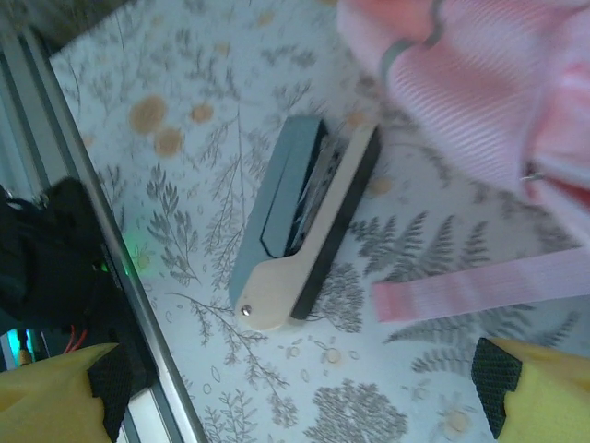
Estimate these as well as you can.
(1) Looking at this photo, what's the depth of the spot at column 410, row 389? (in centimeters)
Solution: 21.9 centimeters.
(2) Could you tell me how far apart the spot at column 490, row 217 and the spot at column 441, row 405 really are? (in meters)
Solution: 0.122 meters.
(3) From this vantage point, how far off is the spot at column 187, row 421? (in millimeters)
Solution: 244 millimeters.
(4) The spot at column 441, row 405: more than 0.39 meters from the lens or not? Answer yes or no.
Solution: No.
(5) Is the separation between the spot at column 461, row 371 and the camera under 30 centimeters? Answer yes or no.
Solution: Yes.
